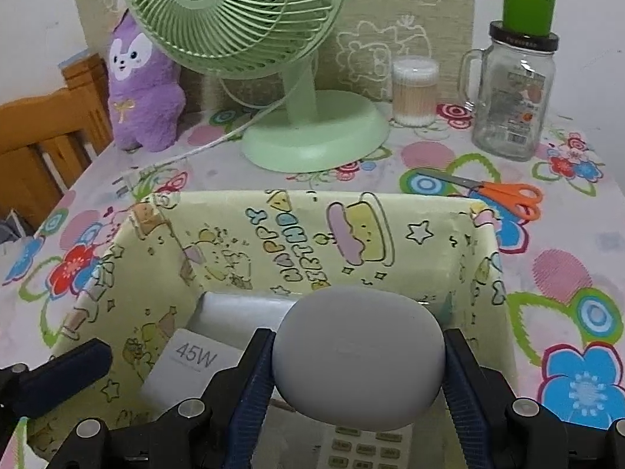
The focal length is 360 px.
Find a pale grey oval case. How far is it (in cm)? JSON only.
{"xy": [360, 360], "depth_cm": 10.3}
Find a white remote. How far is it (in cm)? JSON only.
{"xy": [366, 461], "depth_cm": 15.1}
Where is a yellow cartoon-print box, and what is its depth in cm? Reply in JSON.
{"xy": [219, 243], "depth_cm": 20.4}
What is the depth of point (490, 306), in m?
0.134
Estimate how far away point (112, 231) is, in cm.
32.2
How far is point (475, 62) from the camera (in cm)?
42.0
